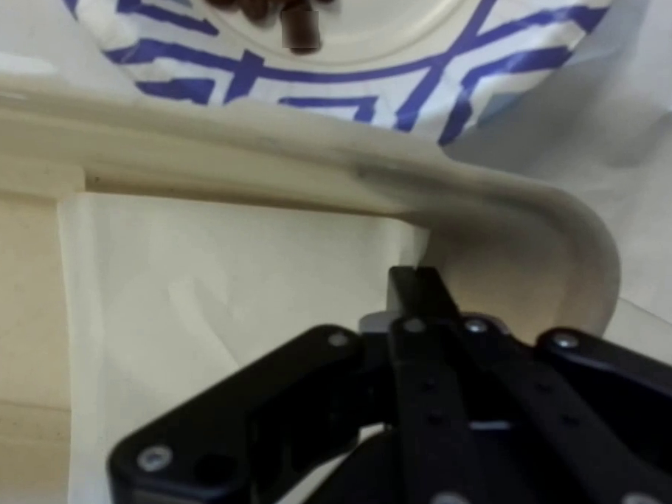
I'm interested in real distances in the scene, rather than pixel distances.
How much is the distance from the point at (85,195) to the point at (82,125)?
41 mm
How far away does the point at (670,105) sit from the point where this was shot?
179 mm
Looking at this photo, what's the depth of the point at (82,125)?
135 mm
Find the distance between the point at (366,302) and the camera.
187 mm
